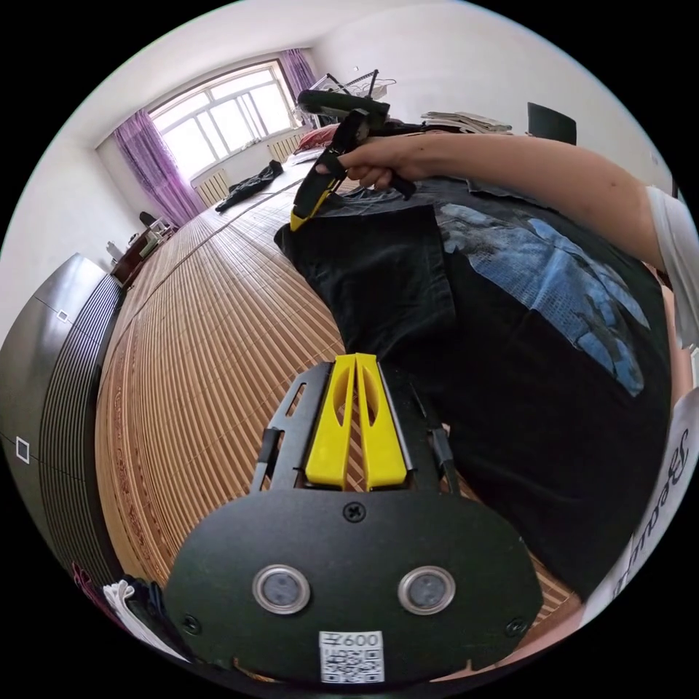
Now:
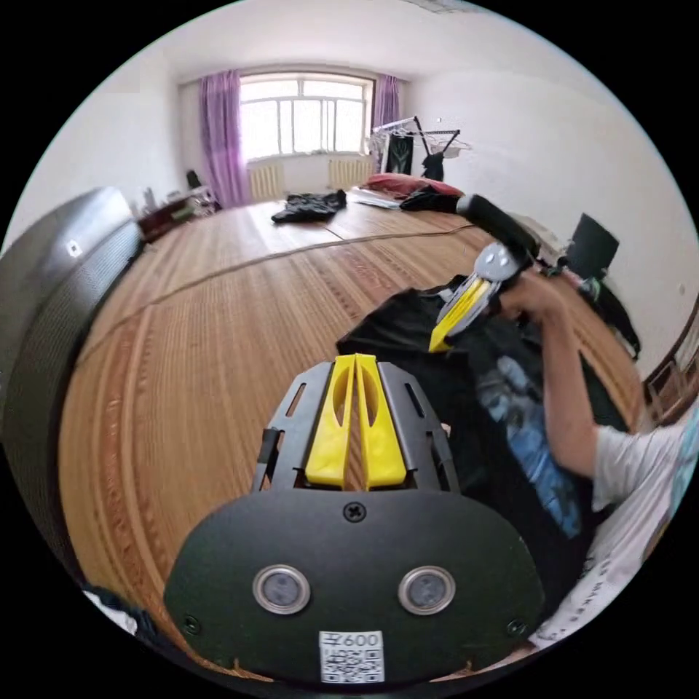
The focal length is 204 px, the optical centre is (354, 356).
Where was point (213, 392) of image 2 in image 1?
[173, 338]
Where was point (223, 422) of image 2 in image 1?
[179, 354]
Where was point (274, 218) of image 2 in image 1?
[218, 208]
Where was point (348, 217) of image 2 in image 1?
[287, 178]
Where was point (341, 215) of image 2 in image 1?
[279, 180]
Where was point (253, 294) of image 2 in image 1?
[202, 262]
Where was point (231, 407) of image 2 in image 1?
[184, 340]
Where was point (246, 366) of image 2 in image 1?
[195, 307]
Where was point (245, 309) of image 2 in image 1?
[196, 274]
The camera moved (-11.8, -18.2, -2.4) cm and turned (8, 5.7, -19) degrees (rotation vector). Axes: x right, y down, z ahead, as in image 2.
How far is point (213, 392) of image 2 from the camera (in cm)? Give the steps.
Match in image 1: (173, 338)
Lens distortion: too large to triangulate
Estimated depth ≈ 31.6 cm
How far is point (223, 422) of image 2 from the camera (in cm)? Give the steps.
Match in image 1: (179, 354)
Lens distortion: too large to triangulate
Estimated depth ≈ 28.7 cm
